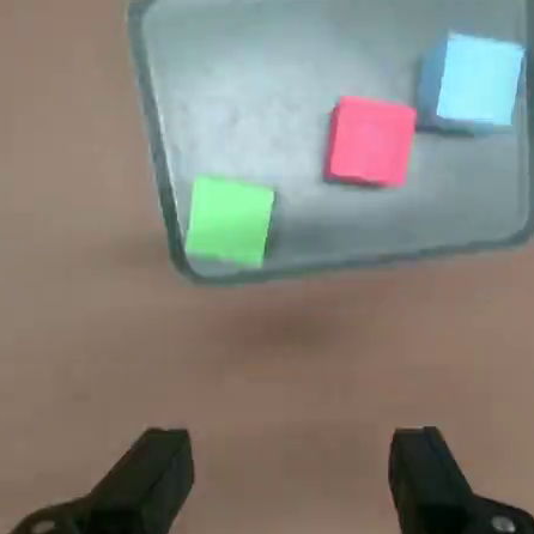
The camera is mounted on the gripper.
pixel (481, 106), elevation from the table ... 0.062 m
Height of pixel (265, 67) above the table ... 0.000 m
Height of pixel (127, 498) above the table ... 0.338 m
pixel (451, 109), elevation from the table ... 0.063 m
